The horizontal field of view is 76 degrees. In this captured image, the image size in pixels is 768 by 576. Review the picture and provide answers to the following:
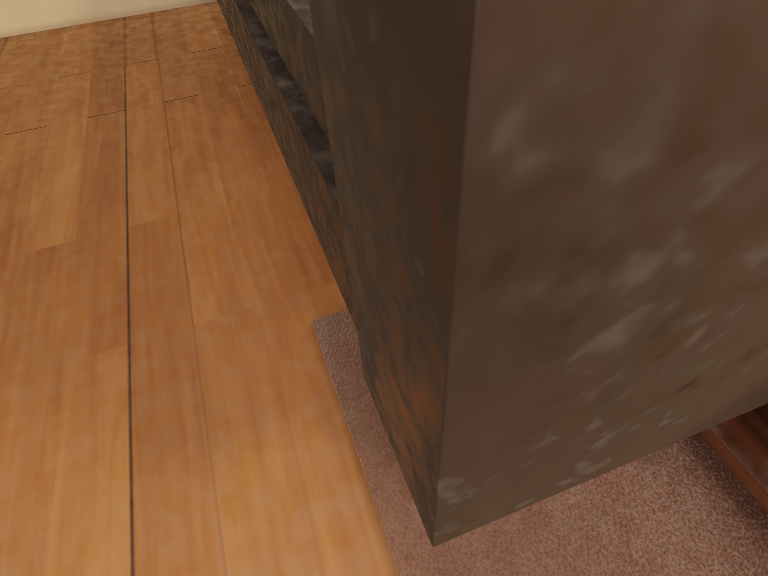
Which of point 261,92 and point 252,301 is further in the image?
point 261,92

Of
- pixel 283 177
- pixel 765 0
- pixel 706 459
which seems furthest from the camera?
pixel 283 177

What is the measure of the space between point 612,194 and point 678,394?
0.939 feet

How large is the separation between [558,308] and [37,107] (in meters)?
2.152

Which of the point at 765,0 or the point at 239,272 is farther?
the point at 239,272

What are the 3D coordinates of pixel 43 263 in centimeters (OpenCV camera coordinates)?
(-83.7, -6.0, 120.4)

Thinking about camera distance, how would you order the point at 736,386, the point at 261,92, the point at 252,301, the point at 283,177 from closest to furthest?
the point at 736,386, the point at 252,301, the point at 261,92, the point at 283,177

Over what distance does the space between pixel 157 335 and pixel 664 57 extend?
1061 millimetres

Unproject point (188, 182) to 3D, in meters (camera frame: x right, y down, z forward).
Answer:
(-0.562, -0.303, 1.409)

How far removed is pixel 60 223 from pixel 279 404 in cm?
87.3

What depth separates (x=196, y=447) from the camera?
85.8 cm

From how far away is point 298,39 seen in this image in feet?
2.222

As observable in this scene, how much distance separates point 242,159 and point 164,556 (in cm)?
108.6

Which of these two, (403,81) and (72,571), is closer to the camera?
(403,81)

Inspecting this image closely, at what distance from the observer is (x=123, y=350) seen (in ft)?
3.314

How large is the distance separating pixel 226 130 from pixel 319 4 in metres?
1.464

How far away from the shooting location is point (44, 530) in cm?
77.6

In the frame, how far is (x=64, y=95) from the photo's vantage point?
1835 millimetres

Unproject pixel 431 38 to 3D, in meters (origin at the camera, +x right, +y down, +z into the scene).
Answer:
(0.014, -0.075, 0.147)

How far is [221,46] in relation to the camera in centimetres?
208.0

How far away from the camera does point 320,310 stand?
1.057 meters

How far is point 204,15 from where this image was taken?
92.56 inches

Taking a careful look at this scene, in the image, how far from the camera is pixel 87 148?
156.6 centimetres
